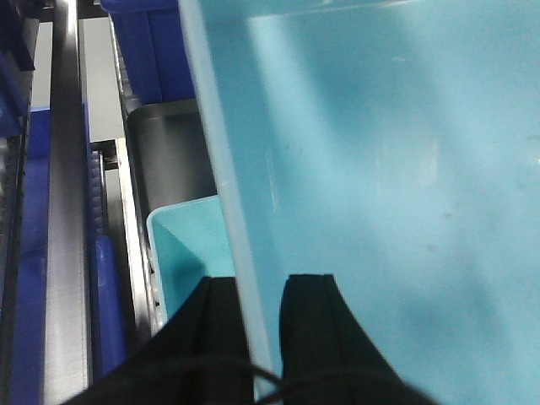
The estimated depth of the point at (175, 359) from the camera is 7.6cm.
From the lens, the point at (414, 275) is about 19.2cm away.
The range from the camera to the point at (238, 273) is 10.6cm.
The point at (67, 203) and the point at (315, 198) differ in depth, and the closer of them is the point at (315, 198).
As far as I can tell, the point at (261, 78) is 21.9cm from the camera.
